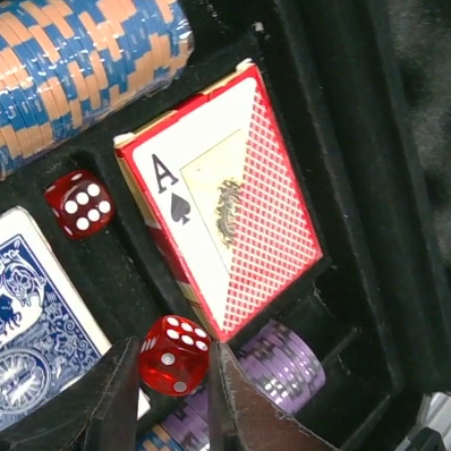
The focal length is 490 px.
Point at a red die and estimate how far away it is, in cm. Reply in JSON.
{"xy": [77, 195], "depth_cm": 15.8}
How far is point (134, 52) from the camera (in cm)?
13.8
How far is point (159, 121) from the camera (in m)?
0.17
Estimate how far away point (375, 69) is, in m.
0.17
